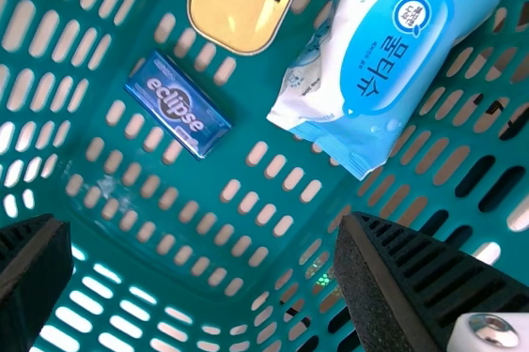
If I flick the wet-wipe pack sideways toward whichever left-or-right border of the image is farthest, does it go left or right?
left
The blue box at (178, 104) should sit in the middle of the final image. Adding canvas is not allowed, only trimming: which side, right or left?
right
